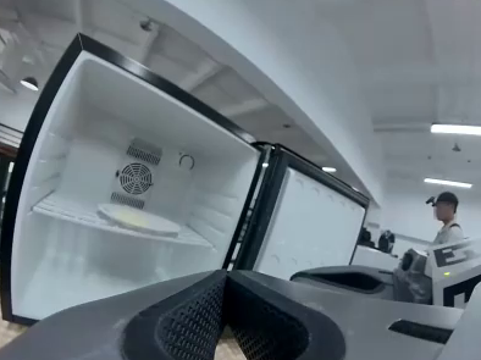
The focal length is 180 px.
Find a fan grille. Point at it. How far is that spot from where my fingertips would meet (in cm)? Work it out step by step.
Where the fingertips would meet: at (233, 265), depth ≈ 11.0 cm
Fan grille: at (137, 176), depth ≈ 44.8 cm
Ahead = object depth - fingertip depth = 44.8 - 11.0 = 33.8 cm
Right of the fingertips ≈ -22.3 cm
Down from the fingertips ≈ -6.4 cm
Distance = √(ahead² + right² + down²) = √(33.8² + (-22.3)² + (-6.4)²) = 41.0 cm
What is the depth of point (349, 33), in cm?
185.2
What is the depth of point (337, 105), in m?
2.274
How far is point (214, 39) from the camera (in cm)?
117.6
